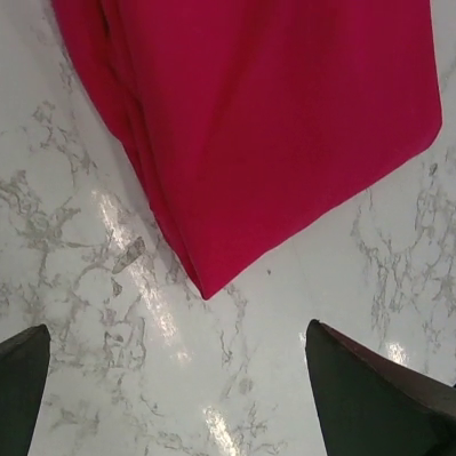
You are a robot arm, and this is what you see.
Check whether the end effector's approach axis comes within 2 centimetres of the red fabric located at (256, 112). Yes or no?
no
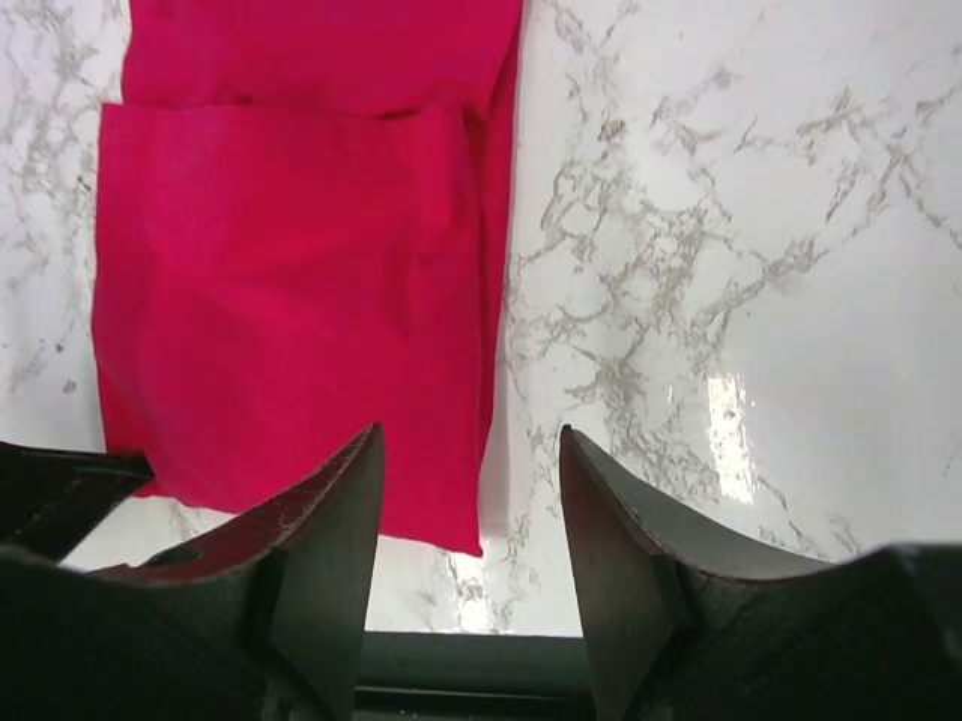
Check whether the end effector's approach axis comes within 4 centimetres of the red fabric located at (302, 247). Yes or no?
no
